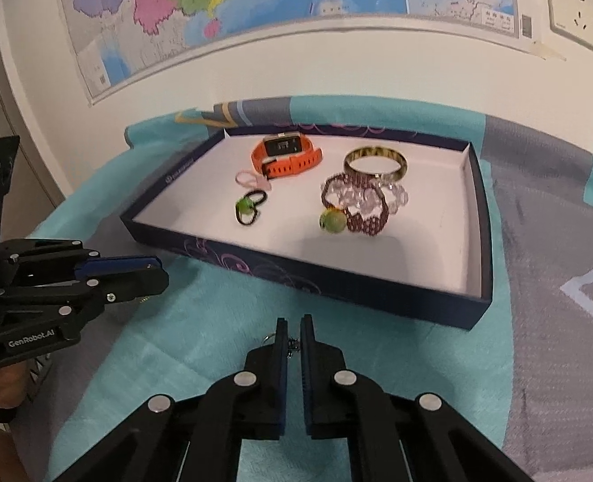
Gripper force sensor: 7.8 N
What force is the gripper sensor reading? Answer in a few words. 7.8 N
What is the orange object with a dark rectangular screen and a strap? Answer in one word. Watch
camera distance: the dark blue tray seen at [334, 282] less than the green bead seen at [249, 207]? Return a boolean. True
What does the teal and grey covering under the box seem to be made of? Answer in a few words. Woven fabric
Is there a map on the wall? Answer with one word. Yes
